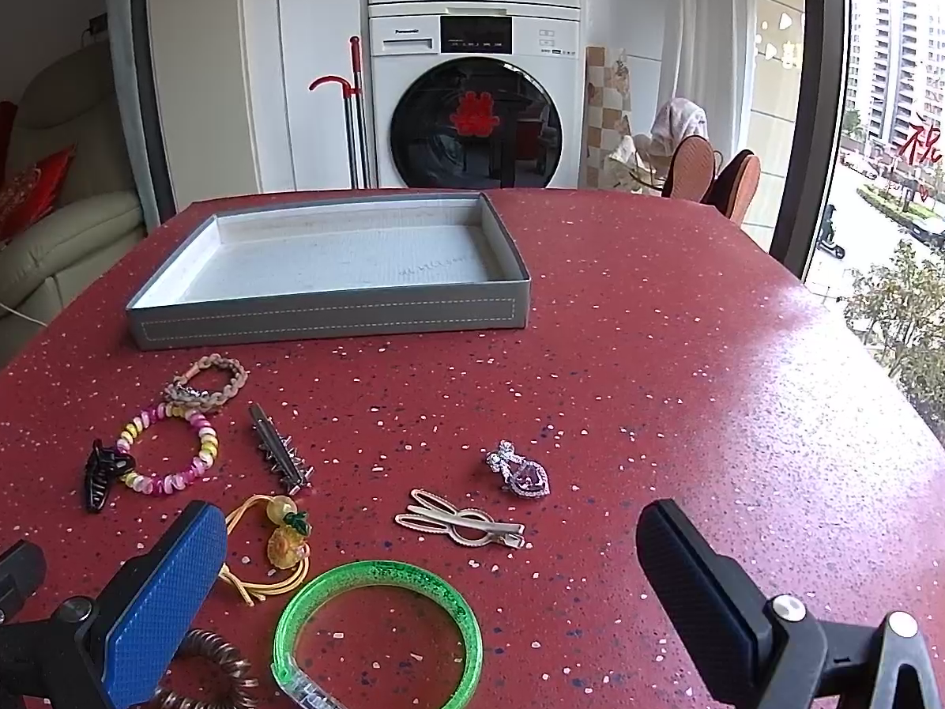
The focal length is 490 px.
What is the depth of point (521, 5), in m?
1.04
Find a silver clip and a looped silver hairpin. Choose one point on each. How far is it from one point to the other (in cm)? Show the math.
Silver clip: pixel (431, 513), depth ≈ 21.1 cm
Looped silver hairpin: pixel (523, 477), depth ≈ 21.8 cm
Offset in the image plane ≈ 4.5 cm
Depth offset = 21.8 − 21.1 = 0.7 cm
Distance = √(offset in the image plane² + depth offset²) = √(4.5² + 0.7²) = 4.6 cm
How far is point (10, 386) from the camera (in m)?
0.30
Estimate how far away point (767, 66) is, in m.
1.37
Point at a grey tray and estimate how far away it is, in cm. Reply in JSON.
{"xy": [370, 263], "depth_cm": 41.4}
